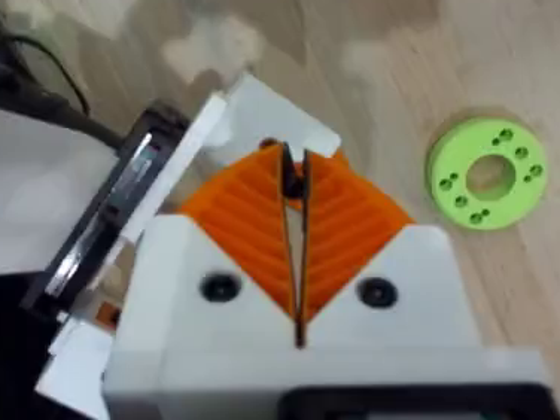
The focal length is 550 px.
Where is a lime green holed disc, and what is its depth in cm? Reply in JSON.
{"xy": [480, 204], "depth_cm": 41.5}
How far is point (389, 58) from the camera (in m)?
0.405
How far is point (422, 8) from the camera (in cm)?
39.6
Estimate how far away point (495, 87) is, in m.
0.411
